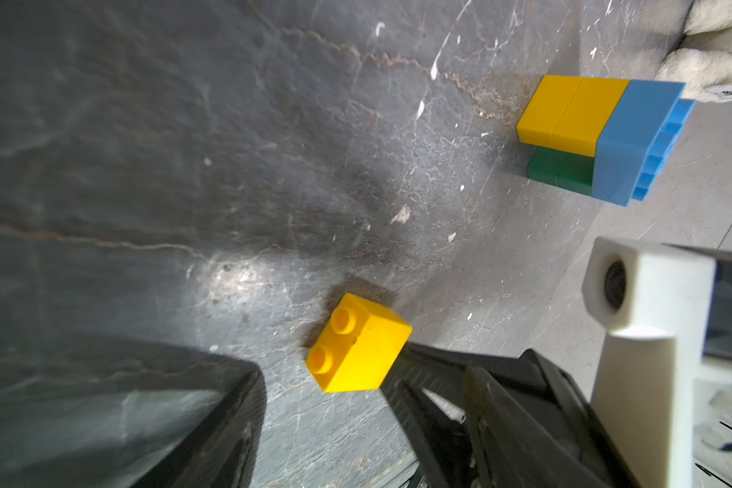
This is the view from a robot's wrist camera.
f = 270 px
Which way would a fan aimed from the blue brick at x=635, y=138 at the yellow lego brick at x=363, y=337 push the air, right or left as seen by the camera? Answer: left
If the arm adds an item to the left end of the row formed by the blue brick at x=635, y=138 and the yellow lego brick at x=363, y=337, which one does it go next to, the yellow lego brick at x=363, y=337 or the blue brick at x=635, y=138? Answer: the yellow lego brick
